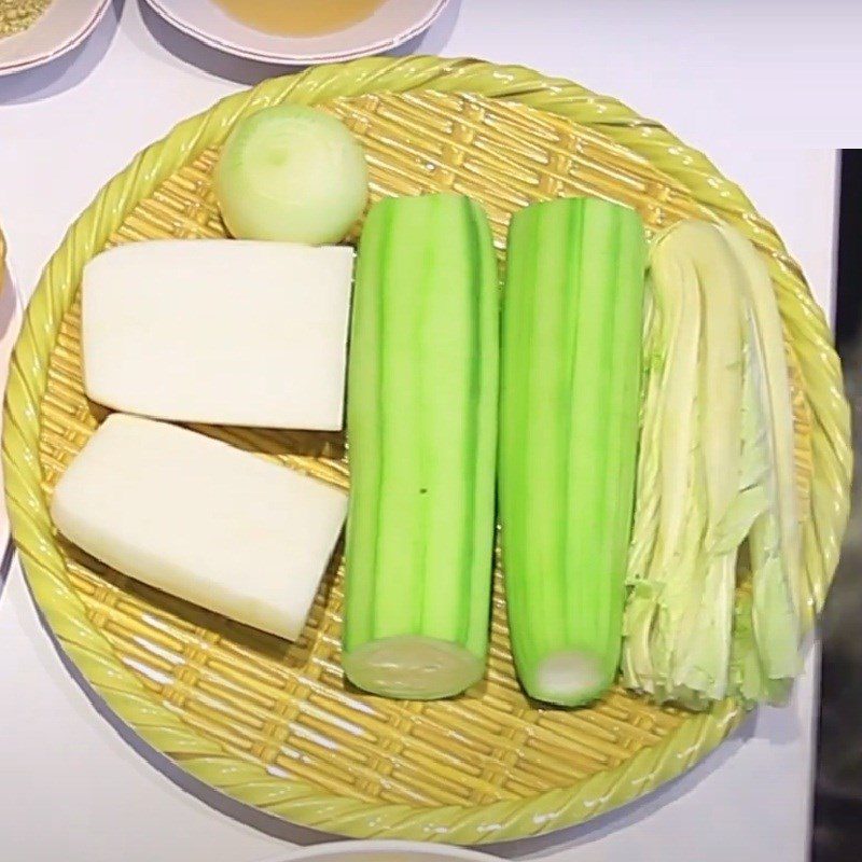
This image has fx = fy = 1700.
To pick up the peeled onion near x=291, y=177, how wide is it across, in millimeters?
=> My estimate is 77 millimeters.
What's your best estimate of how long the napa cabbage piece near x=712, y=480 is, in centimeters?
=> Around 23.3 centimeters long.
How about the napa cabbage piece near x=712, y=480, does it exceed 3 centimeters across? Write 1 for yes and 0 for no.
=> 1
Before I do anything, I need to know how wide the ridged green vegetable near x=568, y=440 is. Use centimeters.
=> Best guess: 6.5 centimeters.
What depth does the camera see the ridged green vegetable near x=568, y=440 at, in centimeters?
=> Close to 82.8 centimeters.
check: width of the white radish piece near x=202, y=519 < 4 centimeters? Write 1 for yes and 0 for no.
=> 0
